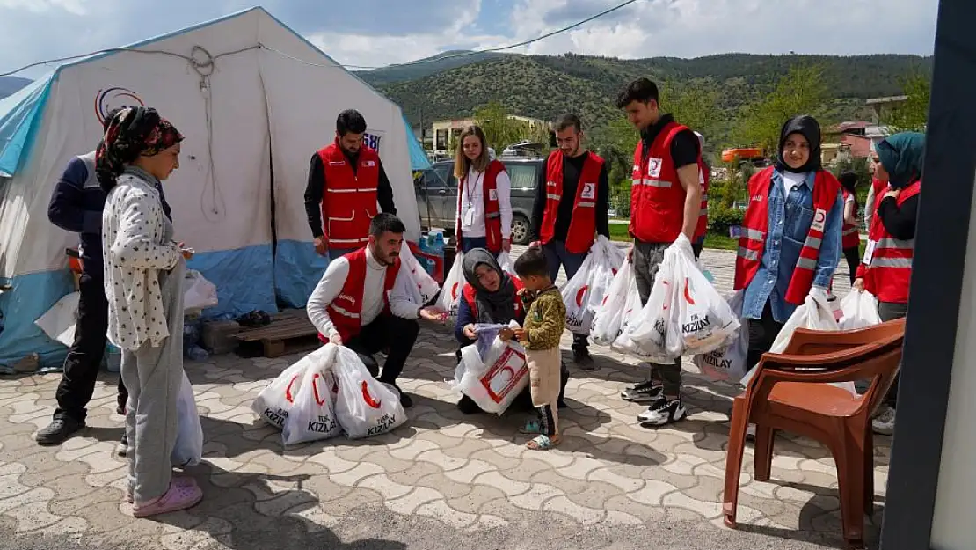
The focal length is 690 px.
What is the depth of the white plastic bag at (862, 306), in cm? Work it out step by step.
Endpoints: (838, 320), (881, 320)
Real size ~ 22.9 cm
Size in pixels = 881 - 838 = 43 px
Depth = focal length * real size / size in pixels = 690 * 22.9 / 43 = 367.5 cm
